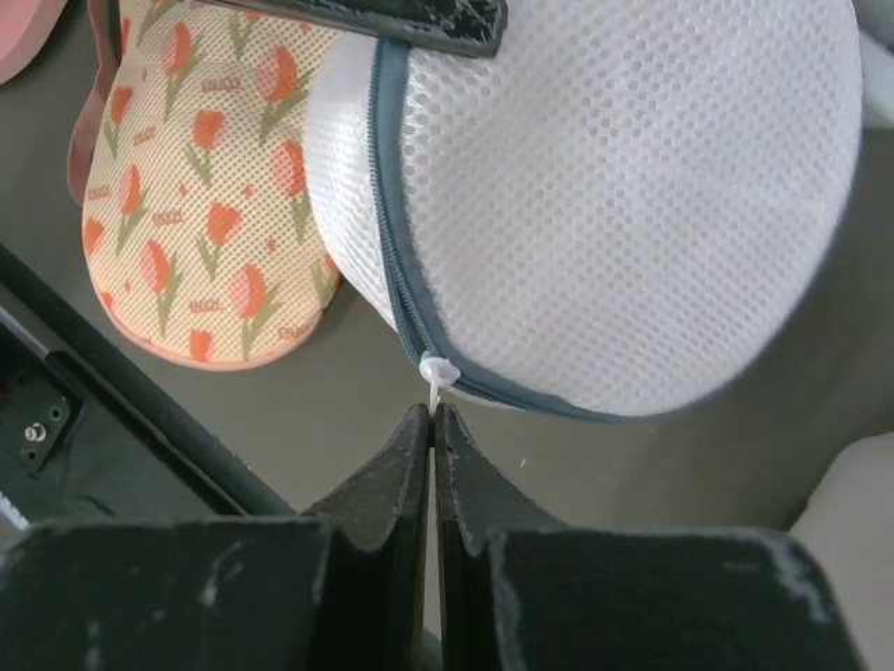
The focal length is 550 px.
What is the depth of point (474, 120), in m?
0.134
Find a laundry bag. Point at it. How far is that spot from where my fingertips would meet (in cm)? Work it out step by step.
Where the fingertips would meet: at (433, 414), depth ≈ 14.9 cm
Laundry bag: at (584, 217), depth ≈ 14.8 cm
Ahead = object depth − fingertip depth = 14.8 − 14.9 = -0.1 cm
Right of the fingertips ≈ 4.1 cm
Down from the fingertips ≈ -5.3 cm
Straight-line distance = √(ahead² + right² + down²) = √((-0.1)² + 4.1² + (-5.3)²) = 6.7 cm
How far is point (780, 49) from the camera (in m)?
0.151
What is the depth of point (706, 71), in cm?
14.6
